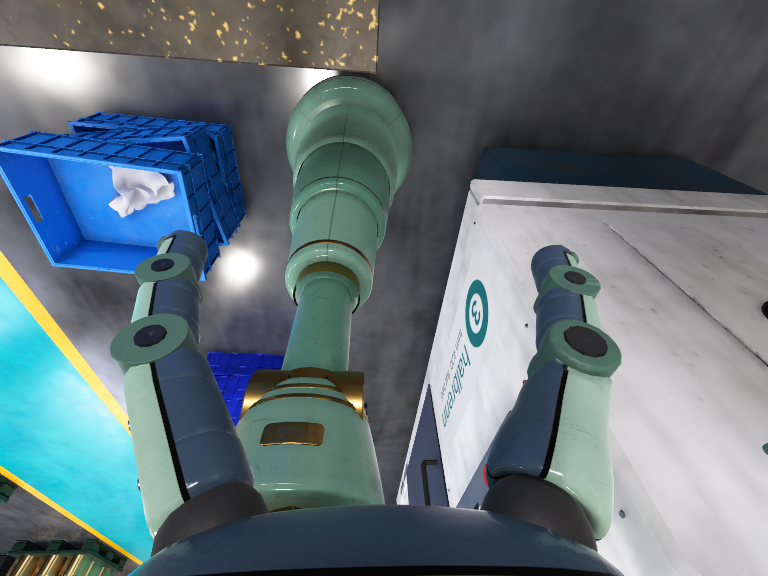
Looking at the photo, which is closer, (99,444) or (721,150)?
(721,150)

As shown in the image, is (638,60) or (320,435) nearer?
(320,435)

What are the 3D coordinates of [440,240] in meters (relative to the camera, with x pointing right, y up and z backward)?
(0.285, 0.239, -1.678)

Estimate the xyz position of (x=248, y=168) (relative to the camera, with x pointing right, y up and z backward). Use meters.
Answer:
(-0.580, 0.512, -1.426)

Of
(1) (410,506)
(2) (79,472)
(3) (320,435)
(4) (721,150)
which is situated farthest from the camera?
(2) (79,472)

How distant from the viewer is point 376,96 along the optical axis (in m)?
1.124

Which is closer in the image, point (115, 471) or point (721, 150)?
point (721, 150)

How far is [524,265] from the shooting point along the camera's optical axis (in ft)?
2.120

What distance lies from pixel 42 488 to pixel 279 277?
3.888 m

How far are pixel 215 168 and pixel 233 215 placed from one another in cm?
19.4

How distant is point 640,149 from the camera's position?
1.424 m

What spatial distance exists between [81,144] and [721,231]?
177.5 centimetres

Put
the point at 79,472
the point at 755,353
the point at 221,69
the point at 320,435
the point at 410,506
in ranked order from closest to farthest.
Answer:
1. the point at 410,506
2. the point at 320,435
3. the point at 755,353
4. the point at 221,69
5. the point at 79,472

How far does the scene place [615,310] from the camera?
1.827 ft

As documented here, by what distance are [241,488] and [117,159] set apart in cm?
126.1

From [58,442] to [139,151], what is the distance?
317.0 cm

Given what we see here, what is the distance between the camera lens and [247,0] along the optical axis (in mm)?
576

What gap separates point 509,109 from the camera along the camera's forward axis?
51.64 inches

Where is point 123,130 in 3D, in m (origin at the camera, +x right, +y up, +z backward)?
(-0.909, 0.550, -1.162)

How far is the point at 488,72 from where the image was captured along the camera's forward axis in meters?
1.232

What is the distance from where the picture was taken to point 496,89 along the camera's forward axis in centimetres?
126.7

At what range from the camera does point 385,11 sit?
111.4cm

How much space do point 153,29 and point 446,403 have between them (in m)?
1.147
